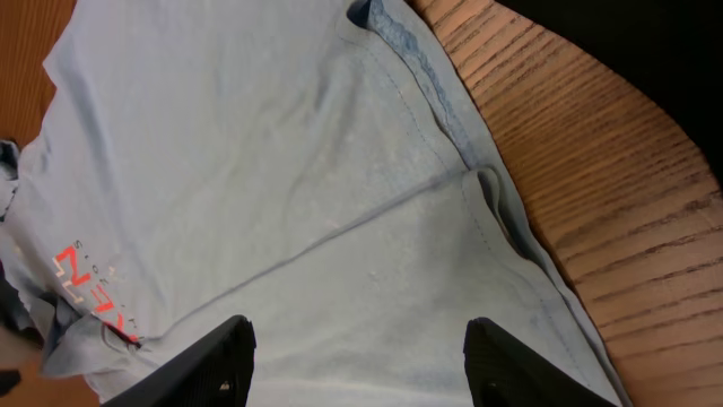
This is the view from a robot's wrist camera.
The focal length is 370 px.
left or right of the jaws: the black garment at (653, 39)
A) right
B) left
A
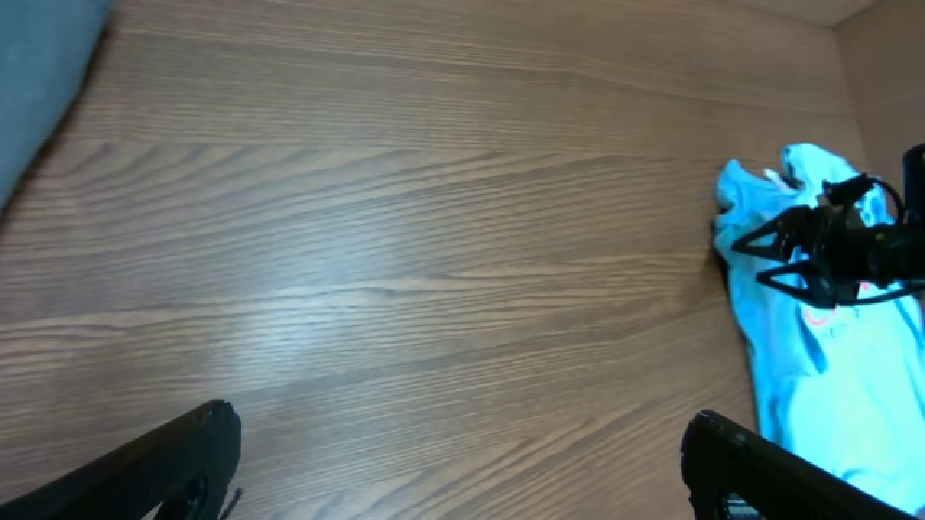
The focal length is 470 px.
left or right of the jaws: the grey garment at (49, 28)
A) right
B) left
B
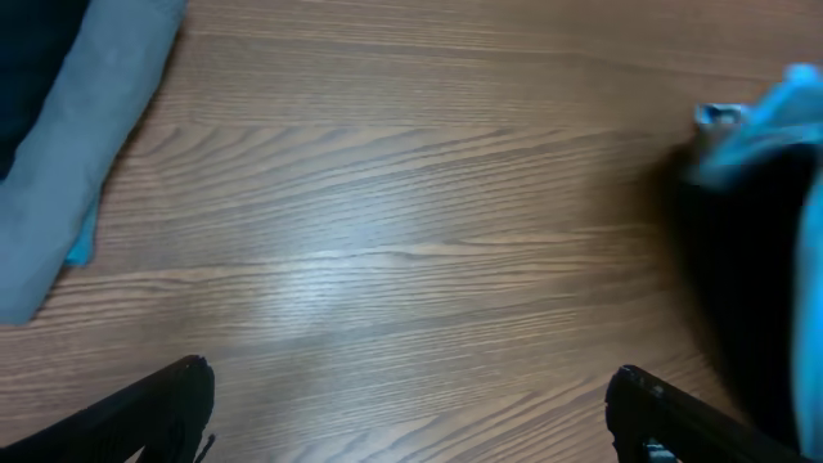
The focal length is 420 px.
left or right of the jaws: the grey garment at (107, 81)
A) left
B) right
A
